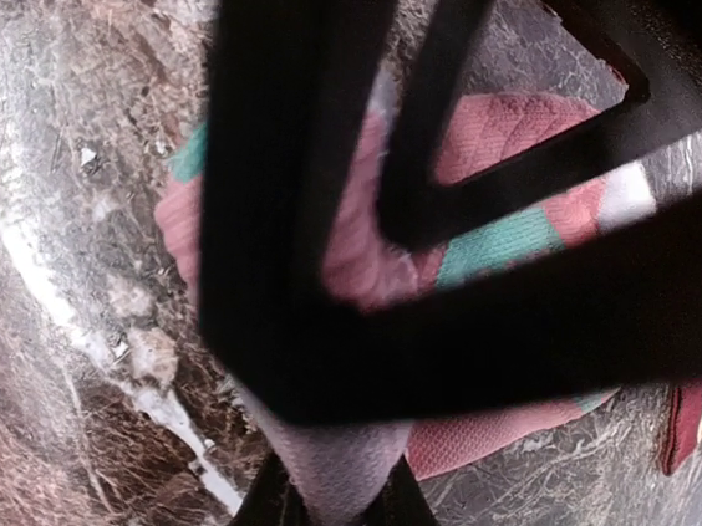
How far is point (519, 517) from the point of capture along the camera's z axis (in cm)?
14.1

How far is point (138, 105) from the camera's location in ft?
0.256

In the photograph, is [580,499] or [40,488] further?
[580,499]

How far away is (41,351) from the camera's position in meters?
0.075

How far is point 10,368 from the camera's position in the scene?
72mm

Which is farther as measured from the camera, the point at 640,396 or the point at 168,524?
the point at 640,396

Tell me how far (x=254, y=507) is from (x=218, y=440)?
0.102 feet

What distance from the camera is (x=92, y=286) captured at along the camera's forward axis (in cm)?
7.9

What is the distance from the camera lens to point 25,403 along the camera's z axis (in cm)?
7.4

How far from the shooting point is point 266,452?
0.321ft

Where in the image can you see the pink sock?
(504, 124)

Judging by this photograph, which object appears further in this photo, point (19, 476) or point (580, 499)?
point (580, 499)

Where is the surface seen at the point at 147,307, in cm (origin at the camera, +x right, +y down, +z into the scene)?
(-4.3, 1.0, 8.4)

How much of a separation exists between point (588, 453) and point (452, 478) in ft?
0.255

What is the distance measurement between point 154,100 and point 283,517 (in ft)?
0.281

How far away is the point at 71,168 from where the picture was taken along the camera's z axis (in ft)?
0.244

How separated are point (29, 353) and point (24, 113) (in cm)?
5.3

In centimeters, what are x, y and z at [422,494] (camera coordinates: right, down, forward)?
(1.4, 4.3, 7.0)
